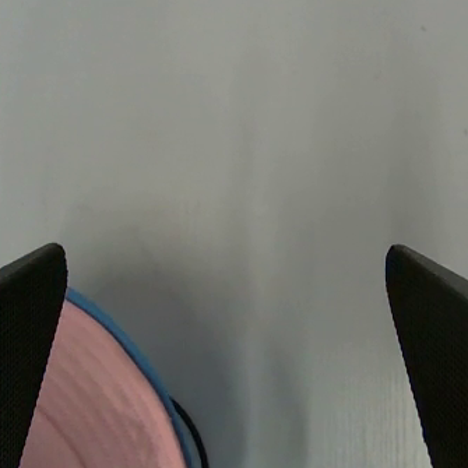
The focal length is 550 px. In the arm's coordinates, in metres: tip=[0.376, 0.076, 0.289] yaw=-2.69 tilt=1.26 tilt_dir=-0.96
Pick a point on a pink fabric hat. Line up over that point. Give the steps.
Pink fabric hat: at (102, 451)
Where the gripper would land: (395, 327)
Offset right in the picture ≈ -0.121 m
Offset up in the picture ≈ -0.068 m
Picture right, in the arm's axes = (cos(yaw), sin(yaw)) = (cos(-2.69), sin(-2.69)) = (-0.900, -0.436)
Picture up, in the arm's axes = (-sin(yaw), cos(yaw)) = (0.436, -0.900)
Move = offset right * picture right + offset up * picture up = -0.121 * (-0.900, -0.436) + (-0.068) * (0.436, -0.900) = (0.079, 0.114) m
Goal = tip + move = (0.376, 0.076) + (0.079, 0.114) = (0.455, 0.190) m
Distance to move = sqrt(0.079^2 + 0.114^2) = 0.139 m
Already lined up (within 0.02 m)? 0.139 >= 0.02, so no
